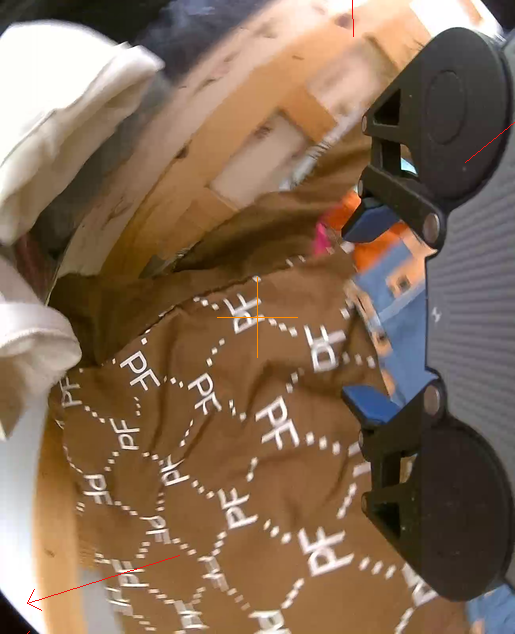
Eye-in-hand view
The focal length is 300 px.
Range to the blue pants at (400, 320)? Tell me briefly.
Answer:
About 0.184 metres.
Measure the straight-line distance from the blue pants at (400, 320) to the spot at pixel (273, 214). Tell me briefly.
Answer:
approx 0.144 metres
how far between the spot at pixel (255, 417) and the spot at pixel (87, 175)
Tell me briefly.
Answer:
Looks like 0.315 metres.
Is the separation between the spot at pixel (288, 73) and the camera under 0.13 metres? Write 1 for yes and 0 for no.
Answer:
0
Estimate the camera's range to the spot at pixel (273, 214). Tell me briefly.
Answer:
The camera is 0.255 metres from the spot at pixel (273, 214).
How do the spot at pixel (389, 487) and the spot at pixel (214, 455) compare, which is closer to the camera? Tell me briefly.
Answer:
Should be the spot at pixel (389, 487).
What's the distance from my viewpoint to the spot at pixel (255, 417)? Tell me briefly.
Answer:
It's 0.192 metres away.
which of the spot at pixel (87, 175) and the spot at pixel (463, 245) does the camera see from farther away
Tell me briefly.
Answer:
The spot at pixel (87, 175), by depth.
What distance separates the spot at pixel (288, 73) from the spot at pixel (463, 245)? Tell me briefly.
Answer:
It comes to 0.354 metres.
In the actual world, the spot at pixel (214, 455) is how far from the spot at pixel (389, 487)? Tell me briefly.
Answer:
It comes to 0.160 metres.
